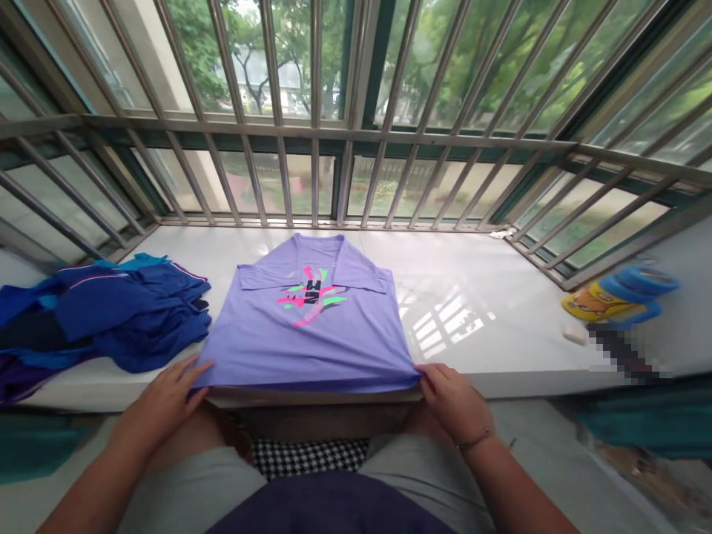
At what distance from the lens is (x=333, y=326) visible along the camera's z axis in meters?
0.58

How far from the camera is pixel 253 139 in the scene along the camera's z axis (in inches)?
26.53

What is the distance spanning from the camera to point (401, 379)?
501mm

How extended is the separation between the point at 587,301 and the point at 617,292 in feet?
0.24

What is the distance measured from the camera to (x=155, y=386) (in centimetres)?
39.3

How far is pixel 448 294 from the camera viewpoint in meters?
1.51

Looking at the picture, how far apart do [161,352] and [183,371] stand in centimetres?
8.6

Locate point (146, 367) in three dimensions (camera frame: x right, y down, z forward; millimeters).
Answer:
(-430, 272, 447)

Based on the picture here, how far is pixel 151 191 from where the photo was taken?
30.39 inches

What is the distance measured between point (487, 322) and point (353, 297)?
898 millimetres

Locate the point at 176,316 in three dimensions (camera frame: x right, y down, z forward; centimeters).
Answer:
(-41.4, 15.1, 50.2)

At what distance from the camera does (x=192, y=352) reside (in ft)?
1.54

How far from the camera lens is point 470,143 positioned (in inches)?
27.46

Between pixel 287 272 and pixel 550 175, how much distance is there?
3.348ft

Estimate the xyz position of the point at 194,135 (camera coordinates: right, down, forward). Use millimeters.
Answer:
(-469, -506, 606)

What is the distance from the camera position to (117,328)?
0.43 m
